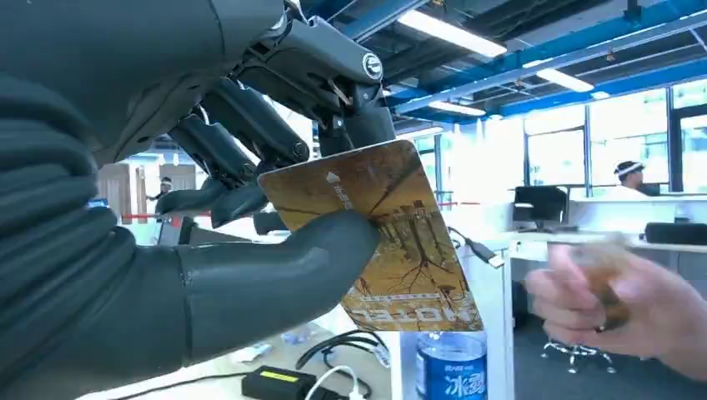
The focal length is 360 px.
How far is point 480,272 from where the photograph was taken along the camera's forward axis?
43.7cm

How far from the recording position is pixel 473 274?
1.433 ft

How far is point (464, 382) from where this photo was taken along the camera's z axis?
0.962 feet
